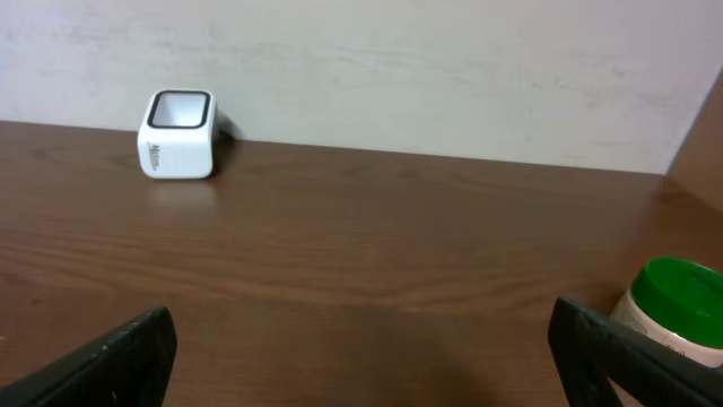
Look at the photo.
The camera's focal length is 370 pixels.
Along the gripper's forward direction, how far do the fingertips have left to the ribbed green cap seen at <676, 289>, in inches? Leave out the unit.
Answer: 5.3
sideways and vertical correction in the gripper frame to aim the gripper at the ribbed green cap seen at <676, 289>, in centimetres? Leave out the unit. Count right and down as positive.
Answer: [22.0, 8.9]
